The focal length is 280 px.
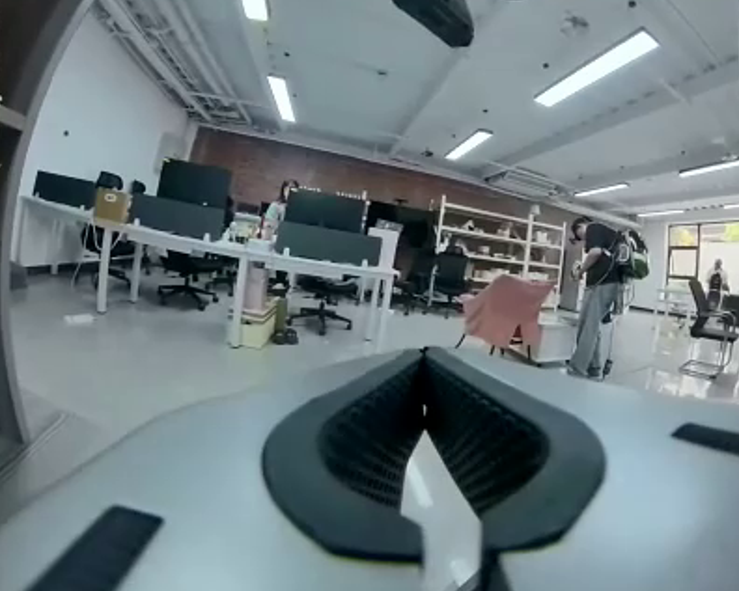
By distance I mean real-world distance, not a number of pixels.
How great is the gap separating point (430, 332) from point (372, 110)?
3211 mm

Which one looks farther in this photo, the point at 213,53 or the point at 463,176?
the point at 463,176

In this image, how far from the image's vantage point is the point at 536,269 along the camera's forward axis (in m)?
4.84

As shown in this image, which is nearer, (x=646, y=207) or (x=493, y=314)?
(x=493, y=314)

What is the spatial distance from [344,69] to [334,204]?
73.98 inches

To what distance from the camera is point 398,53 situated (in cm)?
213.9

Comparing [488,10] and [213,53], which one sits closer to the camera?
[488,10]

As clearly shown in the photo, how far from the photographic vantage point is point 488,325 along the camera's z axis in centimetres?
237.8

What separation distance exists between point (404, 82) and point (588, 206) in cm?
462.7

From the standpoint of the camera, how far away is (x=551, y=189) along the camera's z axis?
437.3 centimetres

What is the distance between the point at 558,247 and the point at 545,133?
2317 millimetres

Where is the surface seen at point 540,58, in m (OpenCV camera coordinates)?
(1.542, -2.139, 1.668)

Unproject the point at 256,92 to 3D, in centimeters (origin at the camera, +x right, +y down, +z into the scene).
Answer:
(-185.1, -292.4, 346.4)

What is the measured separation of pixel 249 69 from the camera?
285.6 cm

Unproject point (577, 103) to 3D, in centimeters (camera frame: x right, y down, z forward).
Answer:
(237.0, -211.5, 214.7)

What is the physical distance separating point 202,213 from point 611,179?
6.02m

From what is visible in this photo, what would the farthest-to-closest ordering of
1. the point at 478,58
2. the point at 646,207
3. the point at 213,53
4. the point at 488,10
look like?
the point at 646,207 > the point at 213,53 > the point at 478,58 > the point at 488,10

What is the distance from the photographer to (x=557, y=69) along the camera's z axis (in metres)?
1.74

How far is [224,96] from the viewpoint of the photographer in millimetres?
3472

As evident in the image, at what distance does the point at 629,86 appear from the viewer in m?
1.55

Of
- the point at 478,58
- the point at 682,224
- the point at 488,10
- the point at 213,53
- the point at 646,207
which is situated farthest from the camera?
the point at 646,207

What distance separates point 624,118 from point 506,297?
8.642 ft

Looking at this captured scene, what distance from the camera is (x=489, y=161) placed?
4.18 m
